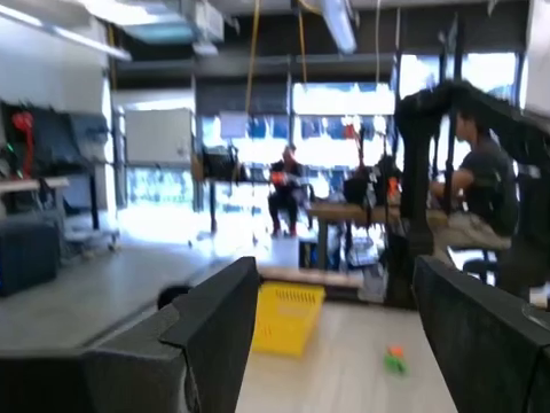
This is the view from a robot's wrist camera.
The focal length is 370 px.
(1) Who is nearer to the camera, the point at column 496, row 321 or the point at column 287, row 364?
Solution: the point at column 496, row 321
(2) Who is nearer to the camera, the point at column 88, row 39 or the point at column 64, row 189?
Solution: the point at column 64, row 189
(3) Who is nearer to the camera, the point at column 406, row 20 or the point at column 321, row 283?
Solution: the point at column 321, row 283
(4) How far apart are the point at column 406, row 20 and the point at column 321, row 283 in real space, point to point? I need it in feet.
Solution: 12.6 feet
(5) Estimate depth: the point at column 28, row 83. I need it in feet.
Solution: 12.6 feet
